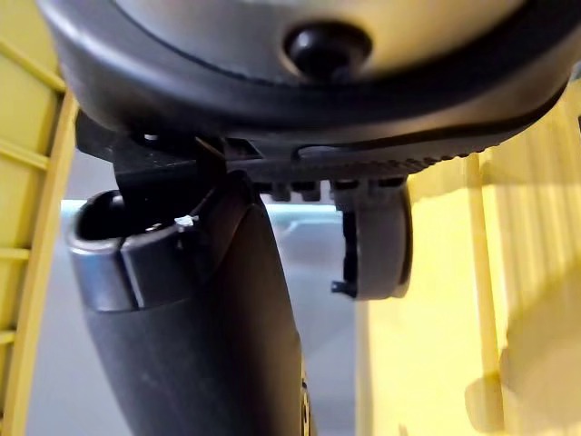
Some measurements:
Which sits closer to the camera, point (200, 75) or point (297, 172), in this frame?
Point (200, 75), by the look of it.

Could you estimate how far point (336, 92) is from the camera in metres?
Its depth is about 0.053 metres.

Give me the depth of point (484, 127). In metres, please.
Looks like 0.063 metres.

